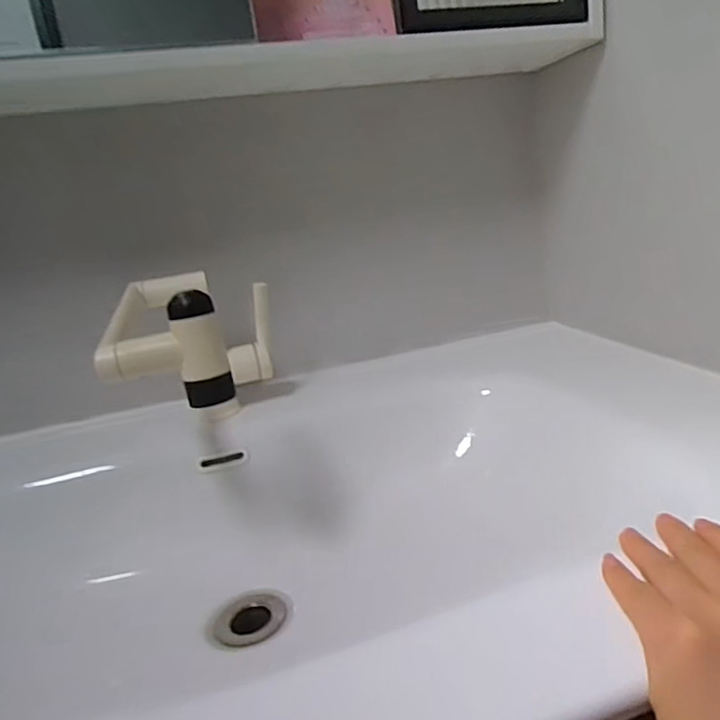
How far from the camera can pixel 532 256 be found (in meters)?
0.73

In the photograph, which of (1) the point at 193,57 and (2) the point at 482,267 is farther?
(2) the point at 482,267

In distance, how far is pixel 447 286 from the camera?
725mm

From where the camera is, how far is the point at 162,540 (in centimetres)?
78.1

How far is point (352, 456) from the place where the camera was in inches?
23.33

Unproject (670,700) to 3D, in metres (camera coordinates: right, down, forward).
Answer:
(0.122, 0.134, 0.220)

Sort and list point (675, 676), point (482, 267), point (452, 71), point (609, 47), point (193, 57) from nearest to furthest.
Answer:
point (675, 676) < point (193, 57) < point (609, 47) < point (452, 71) < point (482, 267)

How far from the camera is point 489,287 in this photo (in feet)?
2.41

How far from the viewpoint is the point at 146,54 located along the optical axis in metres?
0.46

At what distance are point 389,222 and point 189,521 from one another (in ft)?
1.69

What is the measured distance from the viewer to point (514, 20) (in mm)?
539

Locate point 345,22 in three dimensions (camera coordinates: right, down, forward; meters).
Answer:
(-0.014, -0.340, 0.556)

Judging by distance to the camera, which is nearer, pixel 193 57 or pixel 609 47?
pixel 193 57

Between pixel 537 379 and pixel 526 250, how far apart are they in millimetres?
224

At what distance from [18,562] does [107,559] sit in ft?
0.56

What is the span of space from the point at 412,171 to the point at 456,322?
7.87 inches

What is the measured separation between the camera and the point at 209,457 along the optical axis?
554mm

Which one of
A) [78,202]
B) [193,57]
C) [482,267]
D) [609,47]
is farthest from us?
[78,202]

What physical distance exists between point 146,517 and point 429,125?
0.61 m

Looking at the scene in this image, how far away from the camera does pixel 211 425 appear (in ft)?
1.91

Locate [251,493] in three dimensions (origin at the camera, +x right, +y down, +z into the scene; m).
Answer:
(-0.108, 0.133, 0.564)

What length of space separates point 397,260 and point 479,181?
0.483 ft

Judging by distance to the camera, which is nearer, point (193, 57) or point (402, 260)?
point (193, 57)
